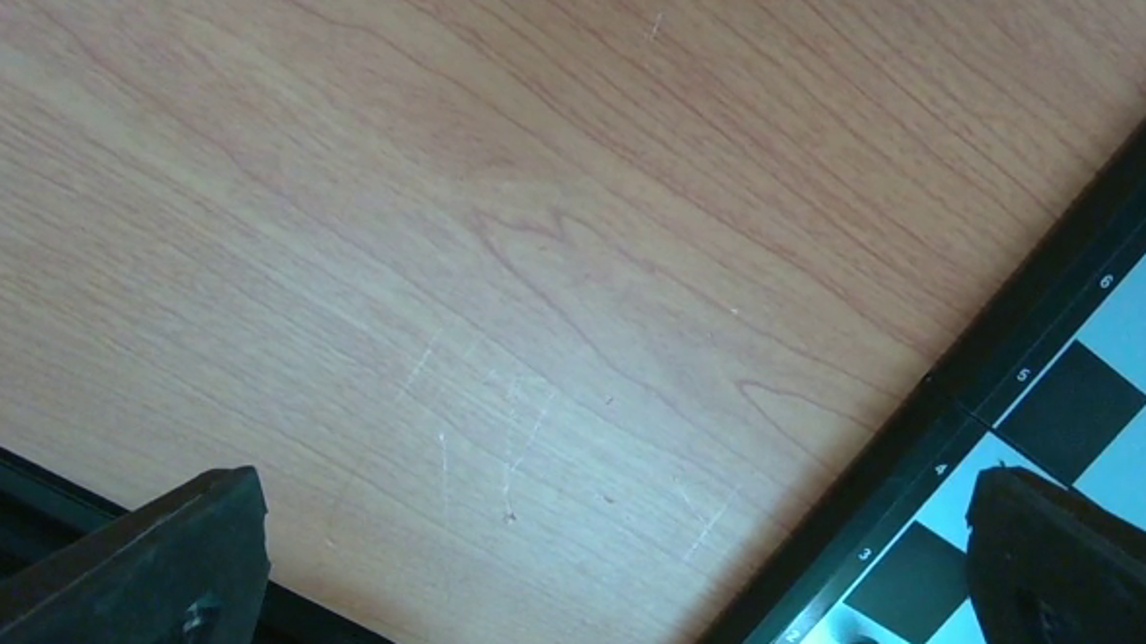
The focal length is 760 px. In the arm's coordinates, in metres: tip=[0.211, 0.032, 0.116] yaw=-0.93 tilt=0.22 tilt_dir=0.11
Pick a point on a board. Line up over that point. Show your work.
Board: at (1096, 378)
Spot straight below the gripper: (571, 276)
Offset right in the image ~ 0.139 m
Offset up in the image ~ -0.029 m
Image right, in the arm's axes = (cos(yaw), sin(yaw)) = (cos(-0.93), sin(-0.93)) = (0.598, -0.802)
Image up, in the arm's axes = (-sin(yaw), cos(yaw)) = (0.802, 0.598)
Move = offset right * image right + offset up * image up = 0.139 * (0.598, -0.802) + (-0.029) * (0.802, 0.598) = (0.060, -0.129) m
New position = tip + move = (0.211, 0.032) + (0.060, -0.129) = (0.271, -0.097) m
Length of the move = sqrt(0.060**2 + (-0.129)**2) = 0.142 m
Already lined up (within 0.02 m)? 0.142 >= 0.02, so no
